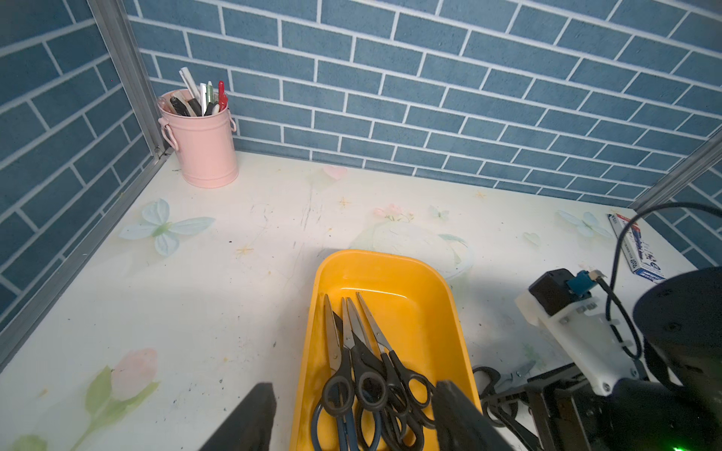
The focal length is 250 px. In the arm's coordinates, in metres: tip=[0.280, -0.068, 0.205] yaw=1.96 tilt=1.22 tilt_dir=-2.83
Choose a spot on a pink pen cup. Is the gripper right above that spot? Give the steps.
Pink pen cup: at (199, 138)
Where the gripper would land: (311, 449)
Gap right in the image ≈ -0.217 m
Gap up in the image ≈ 0.349 m
Image right, in the arm's axes = (cos(yaw), sin(yaw)) = (cos(1.96), sin(1.96)) = (-0.379, 0.925)
Image up, in the arm's axes = (-sin(yaw), cos(yaw)) = (-0.925, -0.379)
Move = gap right · image right + gap up · image up = -0.217 · (-0.379, 0.925) + 0.349 · (-0.925, -0.379) = (-0.241, -0.333) m
Goal = tip + move = (0.280, -0.068) + (-0.241, -0.333) = (0.039, -0.401) m
Length of the move = √((-0.241)² + (-0.333)²) = 0.411 m
Lined up (within 0.02 m)? 0.411 ≥ 0.02, so no
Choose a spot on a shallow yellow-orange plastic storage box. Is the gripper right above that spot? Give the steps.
Shallow yellow-orange plastic storage box: at (404, 290)
Where the gripper would land: (311, 449)
Gap right in the image ≈ 0.112 m
Gap up in the image ≈ 0.167 m
Image right, in the arm's axes = (cos(yaw), sin(yaw)) = (cos(1.96), sin(1.96)) = (-0.379, 0.925)
Image up, in the arm's axes = (-sin(yaw), cos(yaw)) = (-0.925, -0.379)
Move = gap right · image right + gap up · image up = 0.112 · (-0.379, 0.925) + 0.167 · (-0.925, -0.379) = (-0.197, 0.040) m
Goal = tip + move = (0.280, -0.068) + (-0.197, 0.040) = (0.083, -0.028) m
Length of the move = √((-0.197)² + 0.040²) = 0.201 m
Lined up (within 0.02 m)? 0.201 ≥ 0.02, so no
